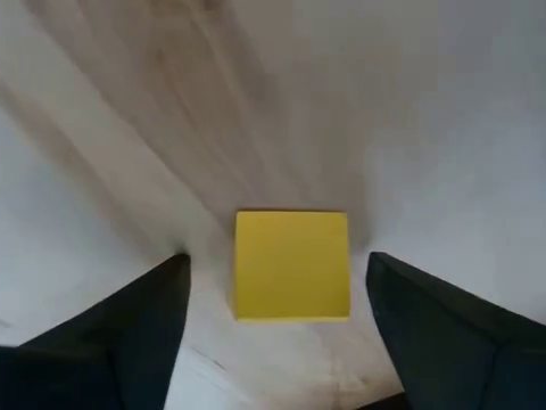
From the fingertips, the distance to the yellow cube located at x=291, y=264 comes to 1.2 centimetres.
